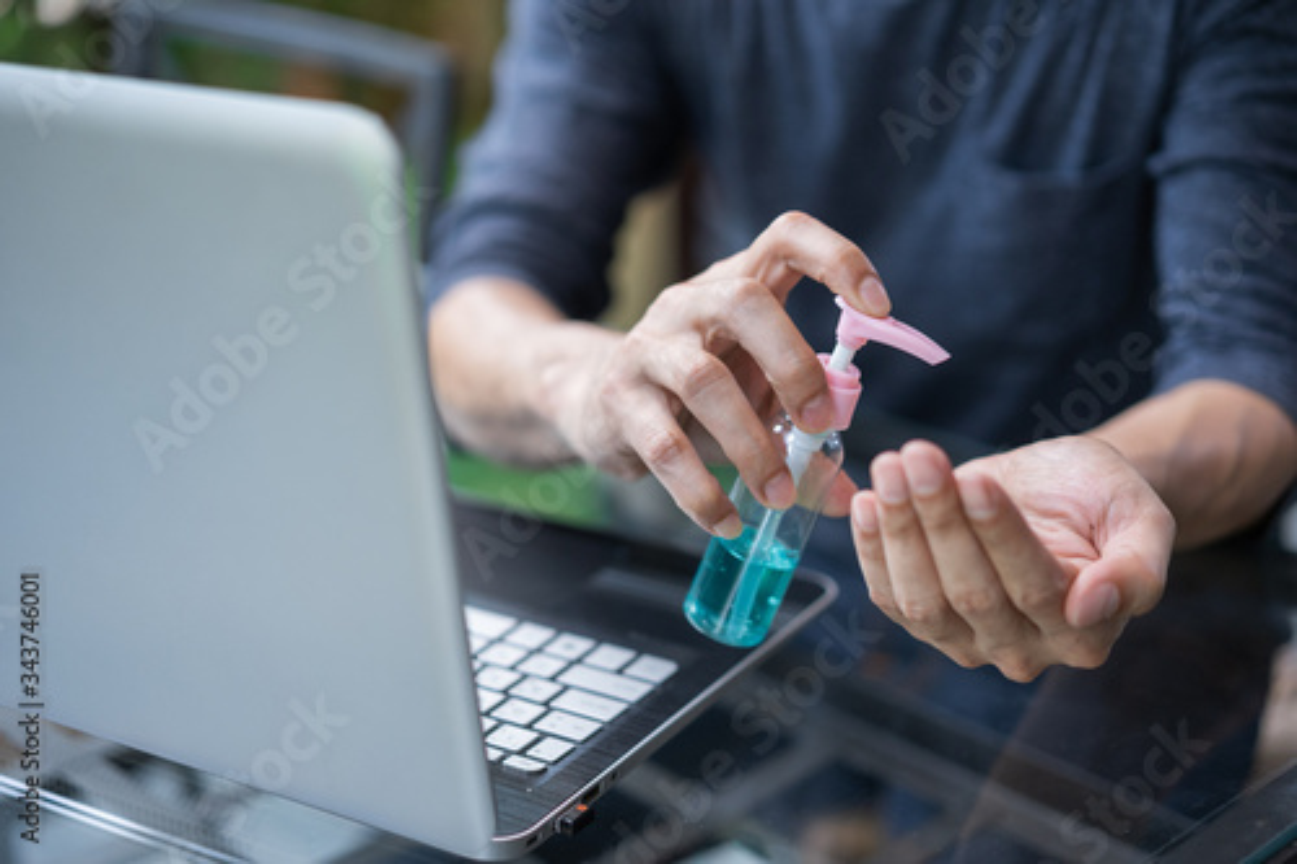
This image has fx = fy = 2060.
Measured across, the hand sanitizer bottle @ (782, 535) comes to 3.2 cm.
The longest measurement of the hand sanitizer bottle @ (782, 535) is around 13.5 cm.
